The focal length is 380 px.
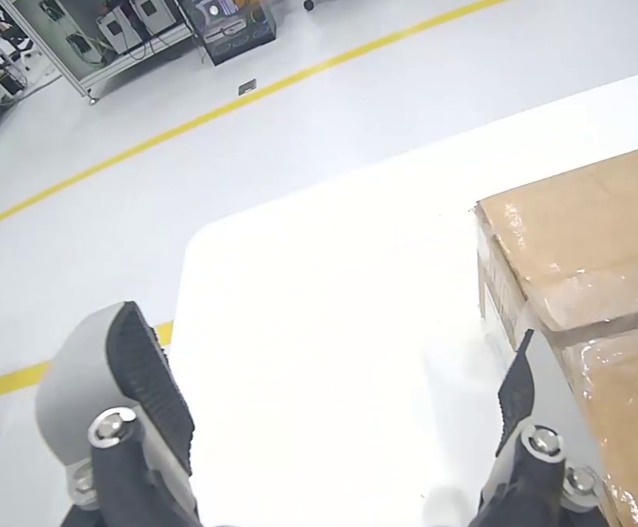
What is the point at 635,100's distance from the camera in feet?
1.534

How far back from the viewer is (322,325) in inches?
17.37

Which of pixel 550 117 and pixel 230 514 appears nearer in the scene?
pixel 230 514

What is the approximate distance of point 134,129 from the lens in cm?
259.3

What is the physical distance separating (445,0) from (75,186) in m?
2.451

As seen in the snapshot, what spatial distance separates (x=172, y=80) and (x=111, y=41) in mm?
617

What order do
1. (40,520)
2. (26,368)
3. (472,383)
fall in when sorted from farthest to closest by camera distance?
(26,368) → (40,520) → (472,383)

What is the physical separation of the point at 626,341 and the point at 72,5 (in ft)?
12.668

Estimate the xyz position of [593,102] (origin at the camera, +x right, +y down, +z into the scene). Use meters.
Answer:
(0.362, -0.214, 0.491)

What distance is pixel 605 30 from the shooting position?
1593 millimetres

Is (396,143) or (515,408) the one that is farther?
(396,143)

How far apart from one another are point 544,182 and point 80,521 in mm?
289

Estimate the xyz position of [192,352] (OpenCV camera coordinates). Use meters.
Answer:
(-0.168, 0.117, 0.486)

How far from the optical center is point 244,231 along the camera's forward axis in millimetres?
593

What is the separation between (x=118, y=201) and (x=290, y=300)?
1972 mm

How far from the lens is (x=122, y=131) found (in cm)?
264.8

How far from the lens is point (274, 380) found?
0.420 m

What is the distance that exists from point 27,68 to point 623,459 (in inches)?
249.44

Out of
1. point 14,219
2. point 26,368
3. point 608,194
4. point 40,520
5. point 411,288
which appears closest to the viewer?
point 608,194

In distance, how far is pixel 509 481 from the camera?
0.227ft

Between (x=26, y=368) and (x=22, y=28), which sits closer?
(x=26, y=368)

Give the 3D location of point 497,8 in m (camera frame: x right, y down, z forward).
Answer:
(0.907, -1.299, 1.969)

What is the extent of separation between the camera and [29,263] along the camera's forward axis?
2.075 metres
